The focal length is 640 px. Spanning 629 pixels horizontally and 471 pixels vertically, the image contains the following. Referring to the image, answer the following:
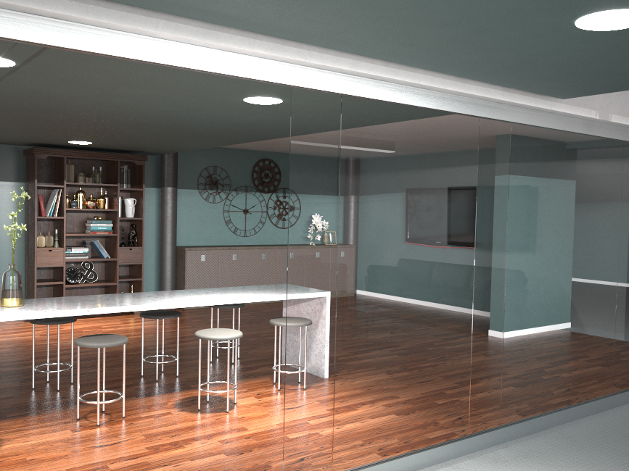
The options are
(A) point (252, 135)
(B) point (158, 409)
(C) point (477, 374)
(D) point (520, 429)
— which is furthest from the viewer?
(A) point (252, 135)

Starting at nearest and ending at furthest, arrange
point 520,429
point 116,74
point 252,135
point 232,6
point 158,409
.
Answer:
point 232,6, point 116,74, point 520,429, point 158,409, point 252,135

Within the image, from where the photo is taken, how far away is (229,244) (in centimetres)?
932

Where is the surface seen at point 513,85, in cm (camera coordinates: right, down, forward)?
(106, -80, 343)

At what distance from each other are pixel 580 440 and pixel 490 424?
0.61 meters

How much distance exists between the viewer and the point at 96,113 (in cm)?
480

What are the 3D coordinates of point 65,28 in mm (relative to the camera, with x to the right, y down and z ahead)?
(-850, -707, 2192)

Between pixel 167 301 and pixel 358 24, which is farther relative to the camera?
pixel 167 301

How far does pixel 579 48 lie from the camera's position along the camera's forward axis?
2668 millimetres

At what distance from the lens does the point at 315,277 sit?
2.93m

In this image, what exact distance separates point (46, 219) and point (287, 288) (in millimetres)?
5789

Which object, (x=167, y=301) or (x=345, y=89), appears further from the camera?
(x=167, y=301)

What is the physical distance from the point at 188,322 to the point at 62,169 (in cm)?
231

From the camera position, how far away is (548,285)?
159 inches

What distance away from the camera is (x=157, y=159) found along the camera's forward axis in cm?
859

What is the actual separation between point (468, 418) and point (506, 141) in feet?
5.21

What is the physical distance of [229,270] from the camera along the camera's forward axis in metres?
8.88

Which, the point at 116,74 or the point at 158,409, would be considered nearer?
the point at 116,74

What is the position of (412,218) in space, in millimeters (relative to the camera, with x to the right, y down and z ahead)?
(497, -86, 3273)

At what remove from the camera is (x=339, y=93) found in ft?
9.67

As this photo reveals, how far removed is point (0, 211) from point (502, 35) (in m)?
6.64

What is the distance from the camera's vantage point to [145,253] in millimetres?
8556

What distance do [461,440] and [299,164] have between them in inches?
72.2
